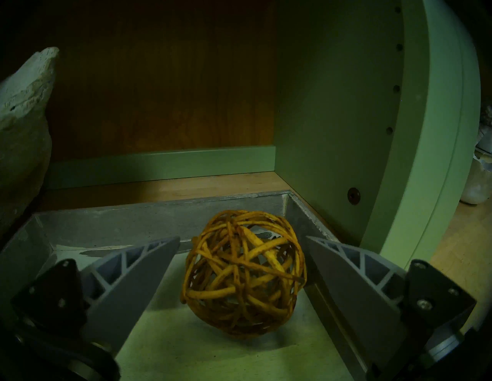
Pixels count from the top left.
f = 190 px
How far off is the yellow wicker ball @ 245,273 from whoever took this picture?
0.079 m.

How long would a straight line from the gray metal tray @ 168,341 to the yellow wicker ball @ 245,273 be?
0.083 m.

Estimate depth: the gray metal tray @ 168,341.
0.104 m.

